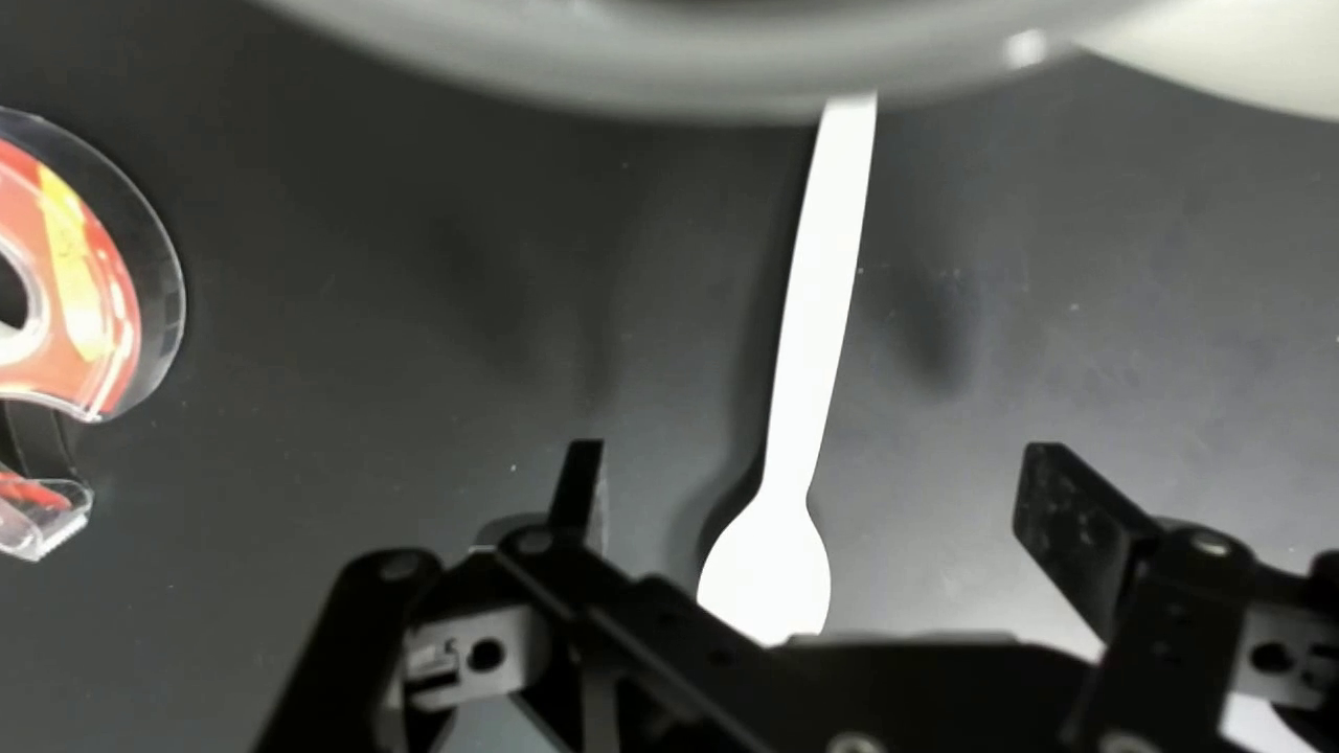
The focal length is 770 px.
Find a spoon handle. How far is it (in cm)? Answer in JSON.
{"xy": [824, 257], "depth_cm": 16.0}
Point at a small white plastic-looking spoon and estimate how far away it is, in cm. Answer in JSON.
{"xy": [765, 587], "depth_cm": 18.8}
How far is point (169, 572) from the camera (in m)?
0.19
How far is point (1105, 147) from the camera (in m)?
0.15
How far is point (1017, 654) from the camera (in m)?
0.10
